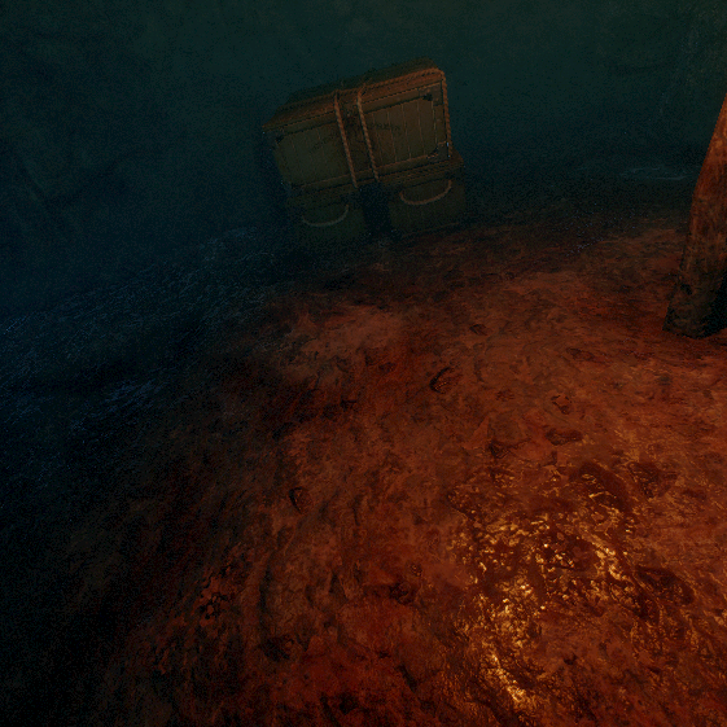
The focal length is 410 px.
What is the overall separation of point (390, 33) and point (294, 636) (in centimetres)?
874

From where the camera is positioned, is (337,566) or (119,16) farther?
(119,16)

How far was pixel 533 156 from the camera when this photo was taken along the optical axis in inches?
262

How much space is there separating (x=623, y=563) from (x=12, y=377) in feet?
22.1

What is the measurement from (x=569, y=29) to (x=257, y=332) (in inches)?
272

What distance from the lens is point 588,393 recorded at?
2924mm

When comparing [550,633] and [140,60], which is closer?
[550,633]

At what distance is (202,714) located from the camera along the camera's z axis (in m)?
1.94

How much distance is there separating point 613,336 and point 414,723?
287 cm

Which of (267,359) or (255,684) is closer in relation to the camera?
(255,684)

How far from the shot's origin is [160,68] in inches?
289

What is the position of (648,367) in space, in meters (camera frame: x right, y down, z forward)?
(1.97, 0.03, 2.95)

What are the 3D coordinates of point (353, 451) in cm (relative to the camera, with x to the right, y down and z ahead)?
(-8, 64, 304)

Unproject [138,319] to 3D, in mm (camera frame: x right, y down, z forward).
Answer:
(-3115, -608, 5592)

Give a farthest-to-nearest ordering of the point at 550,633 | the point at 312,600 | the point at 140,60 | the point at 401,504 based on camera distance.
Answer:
the point at 140,60
the point at 401,504
the point at 312,600
the point at 550,633

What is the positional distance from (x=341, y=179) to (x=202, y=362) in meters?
2.75

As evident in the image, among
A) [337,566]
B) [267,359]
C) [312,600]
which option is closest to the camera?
[312,600]

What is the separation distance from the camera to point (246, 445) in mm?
3351

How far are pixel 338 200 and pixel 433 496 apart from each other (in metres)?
3.98

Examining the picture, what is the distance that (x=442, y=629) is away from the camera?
6.84 feet

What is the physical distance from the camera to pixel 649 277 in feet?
12.5

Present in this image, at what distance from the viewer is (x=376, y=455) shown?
2970 mm

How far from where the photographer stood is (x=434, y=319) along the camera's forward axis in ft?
13.3
